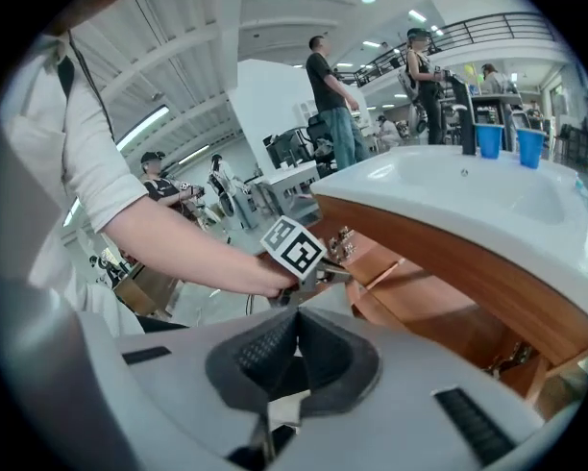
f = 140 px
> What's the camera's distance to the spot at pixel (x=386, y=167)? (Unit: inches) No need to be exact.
14
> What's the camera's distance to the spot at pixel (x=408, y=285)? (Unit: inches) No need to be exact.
15
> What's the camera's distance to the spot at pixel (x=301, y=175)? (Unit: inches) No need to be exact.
42
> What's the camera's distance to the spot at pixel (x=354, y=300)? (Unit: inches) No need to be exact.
27
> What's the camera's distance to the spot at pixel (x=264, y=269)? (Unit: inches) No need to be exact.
9
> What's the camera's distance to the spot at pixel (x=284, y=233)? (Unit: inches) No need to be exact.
9
